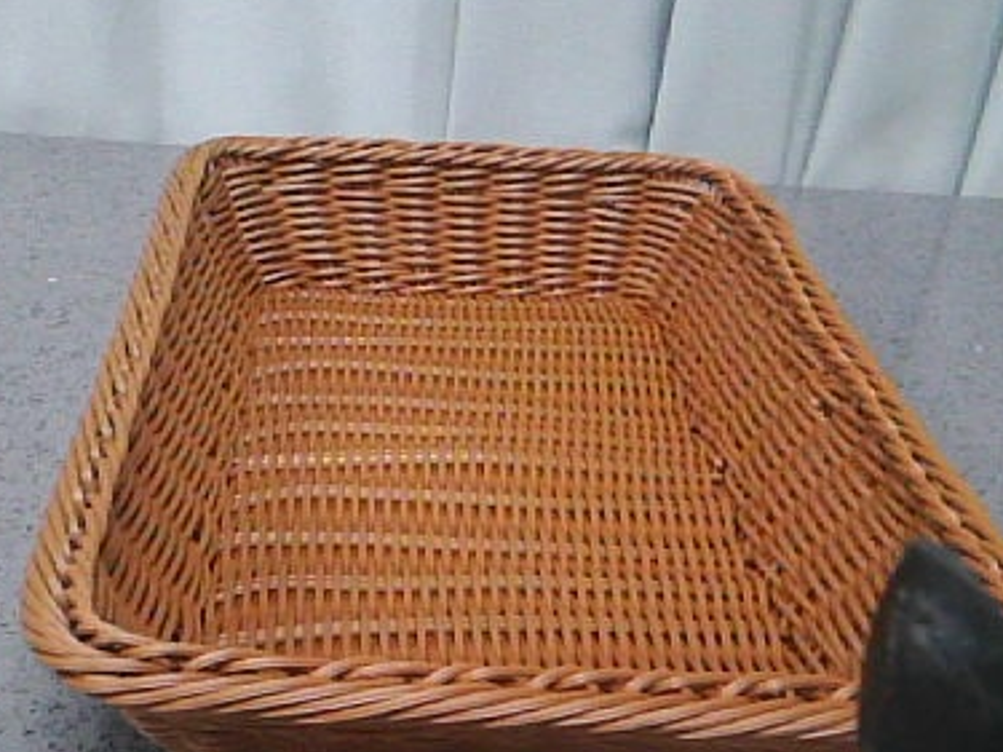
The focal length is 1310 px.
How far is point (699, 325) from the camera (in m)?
0.521
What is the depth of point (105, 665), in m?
0.271
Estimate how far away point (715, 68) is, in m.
0.717
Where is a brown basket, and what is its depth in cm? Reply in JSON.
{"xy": [496, 472], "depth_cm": 45.0}
